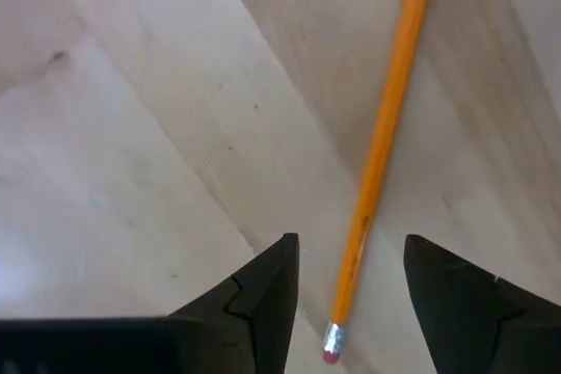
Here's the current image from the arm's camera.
In the pointing direction, the distance still to close between the jaws and the orange pencil near column 380, row 170 is 1.9 cm.
With the gripper as reference, the orange pencil near column 380, row 170 sits to the right.
